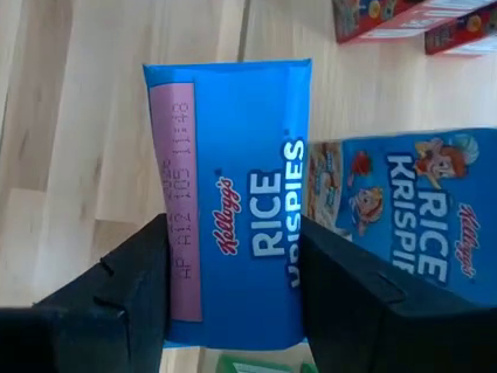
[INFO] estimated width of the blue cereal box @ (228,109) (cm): 3.2
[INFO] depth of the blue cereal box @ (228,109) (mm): 88
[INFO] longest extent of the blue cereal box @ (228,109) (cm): 6.6
